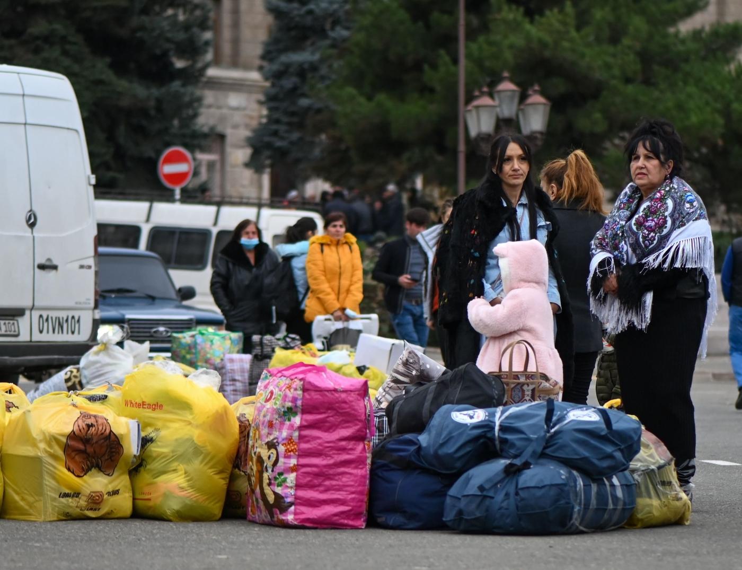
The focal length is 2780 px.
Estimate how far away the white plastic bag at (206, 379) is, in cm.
1619.9
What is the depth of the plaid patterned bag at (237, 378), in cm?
2232.5
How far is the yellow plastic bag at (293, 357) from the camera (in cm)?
2108.3
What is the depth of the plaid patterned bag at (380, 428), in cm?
1377.1
